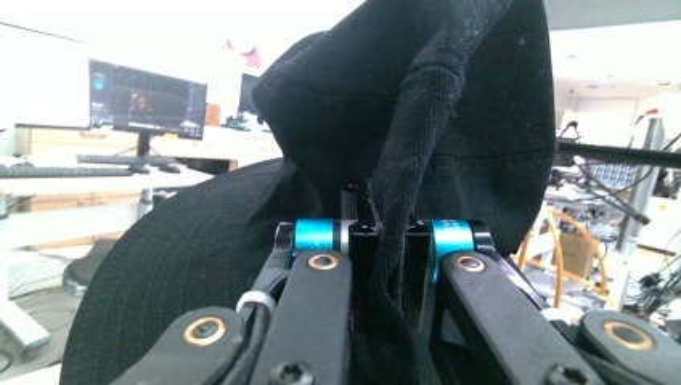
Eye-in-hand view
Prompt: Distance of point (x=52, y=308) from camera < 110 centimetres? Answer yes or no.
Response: no

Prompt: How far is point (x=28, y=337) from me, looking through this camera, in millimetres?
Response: 1346 millimetres

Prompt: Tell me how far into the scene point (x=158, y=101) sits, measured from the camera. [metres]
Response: 1.760 metres

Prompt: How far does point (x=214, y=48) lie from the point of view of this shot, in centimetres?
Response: 325.1 centimetres

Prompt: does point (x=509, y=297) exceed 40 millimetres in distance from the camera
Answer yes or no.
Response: yes

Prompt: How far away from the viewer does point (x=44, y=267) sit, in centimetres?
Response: 186.0 centimetres

